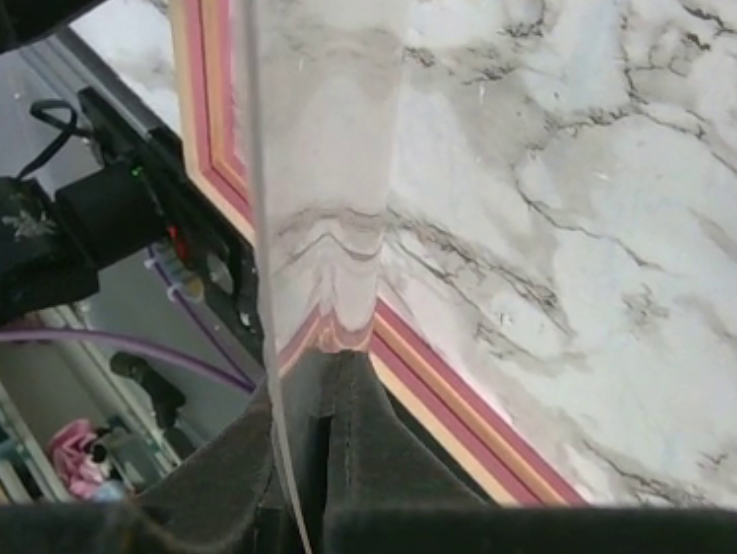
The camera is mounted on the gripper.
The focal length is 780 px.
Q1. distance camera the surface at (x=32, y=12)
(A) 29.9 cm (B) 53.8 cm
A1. A

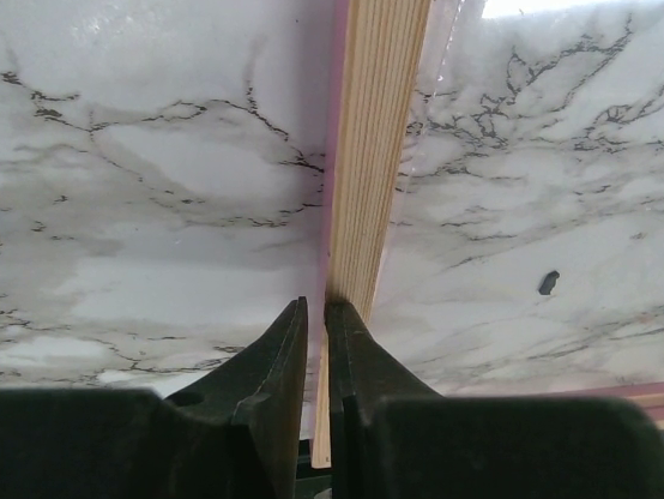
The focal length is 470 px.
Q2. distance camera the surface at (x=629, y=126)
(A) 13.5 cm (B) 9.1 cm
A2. A

